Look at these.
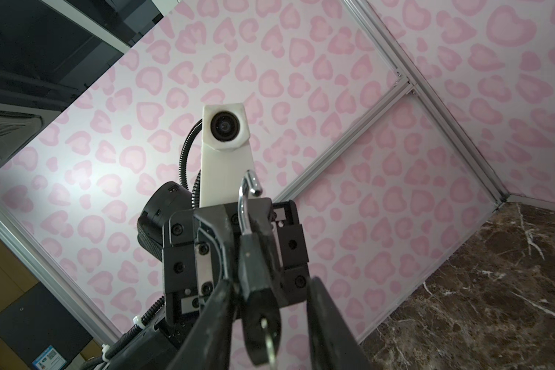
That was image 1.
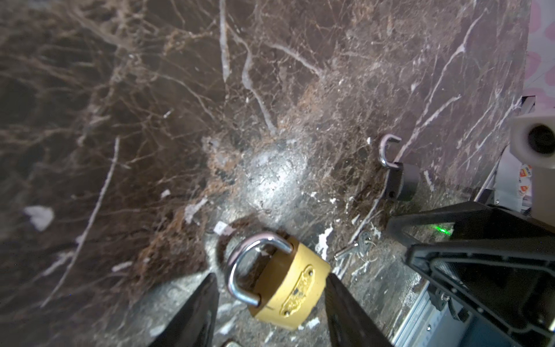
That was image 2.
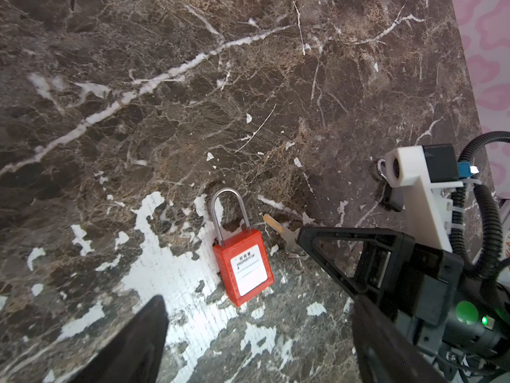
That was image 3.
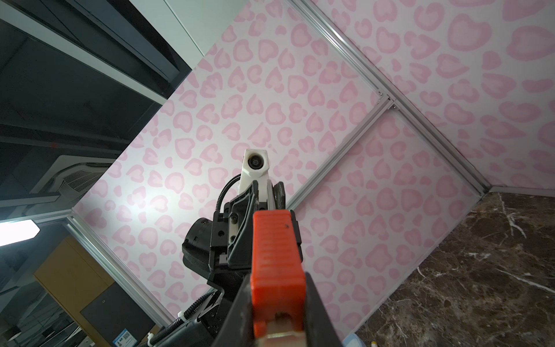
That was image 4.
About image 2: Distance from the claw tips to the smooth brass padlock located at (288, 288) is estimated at 2.6 centimetres.
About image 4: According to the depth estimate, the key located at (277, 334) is 7.0 centimetres from the camera.
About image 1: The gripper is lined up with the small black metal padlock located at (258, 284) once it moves 0.2 centimetres to the left and 1.4 centimetres up.
